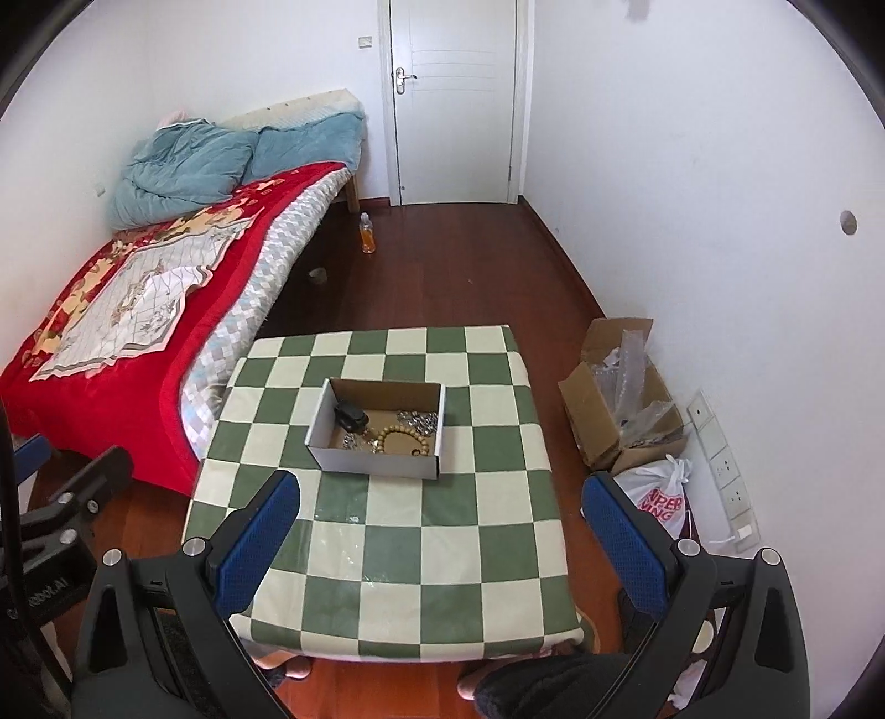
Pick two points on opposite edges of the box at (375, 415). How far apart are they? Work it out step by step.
True size ≈ 14.1 cm
Edges: (370, 474), (378, 381)
Apparent size = √((378 − 370)² + (474 − 381)²) = 93 px
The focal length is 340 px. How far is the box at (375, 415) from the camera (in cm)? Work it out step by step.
Depth = focal length × true size ÷ apparent size = 340 × 14.1 ÷ 93 = 51.5 cm
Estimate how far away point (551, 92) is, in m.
1.362
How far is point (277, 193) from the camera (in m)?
1.267
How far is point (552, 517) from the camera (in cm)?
43.0
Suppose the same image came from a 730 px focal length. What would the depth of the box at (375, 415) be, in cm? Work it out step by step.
Depth = focal length × true size ÷ apparent size = 730 × 14.1 ÷ 93 = 110.7 cm
